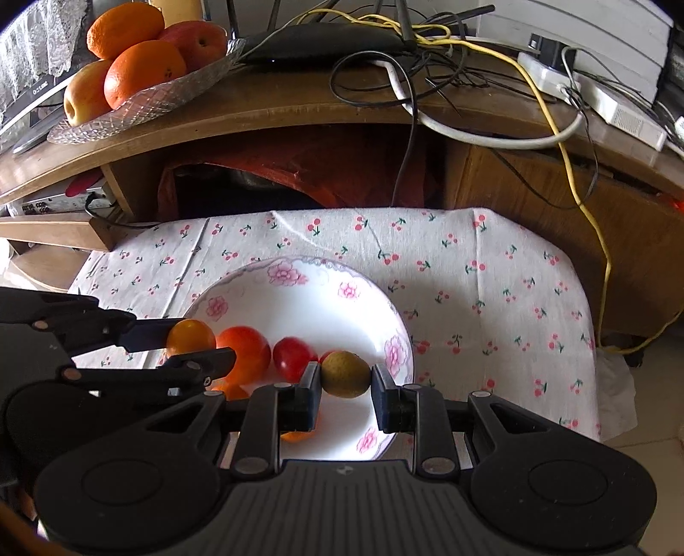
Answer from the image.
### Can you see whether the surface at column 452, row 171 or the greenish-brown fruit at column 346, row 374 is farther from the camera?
surface at column 452, row 171

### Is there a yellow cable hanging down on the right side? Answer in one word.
Yes

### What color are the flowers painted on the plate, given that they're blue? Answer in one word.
Pink

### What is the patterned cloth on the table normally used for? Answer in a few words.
Covering a table

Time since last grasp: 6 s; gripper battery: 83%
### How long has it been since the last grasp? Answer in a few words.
6 seconds

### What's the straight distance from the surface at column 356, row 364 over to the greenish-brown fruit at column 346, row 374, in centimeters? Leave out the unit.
0.7

